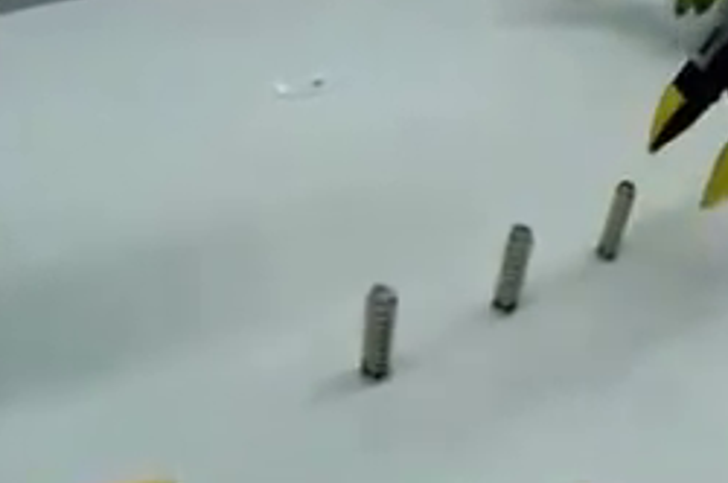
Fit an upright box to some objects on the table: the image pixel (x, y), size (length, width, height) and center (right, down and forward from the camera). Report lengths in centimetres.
silver metal cylinder: [380, 309]; [1.4, 0.7, 5.6]; [0.7, 5.1, 30.4] cm

